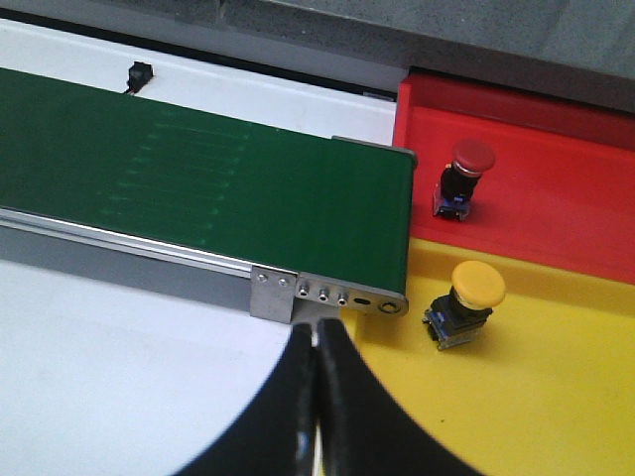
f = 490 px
**Question:** In terms of depth, which comes first from the camera: the yellow tray at (530, 399) or the red tray at (554, 203)?
**Answer:** That's the yellow tray.

**Question:** gripper aperture needed for the yellow button at (479, 285)? In inches, please.
**Answer:** 1.4 inches

**Question:** Figure out whether the black plug at (140, 73) or the yellow button at (479, 285) is nearer the camera.
**Answer:** That's the yellow button.

